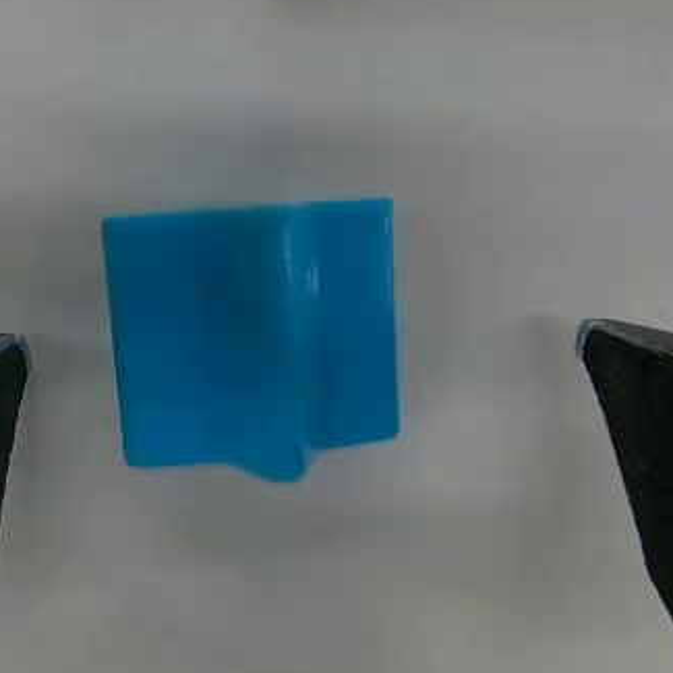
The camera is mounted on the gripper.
Measured across, the blue block comes to 3.3 centimetres.
The range from the camera to the blue block is 8.9 centimetres.
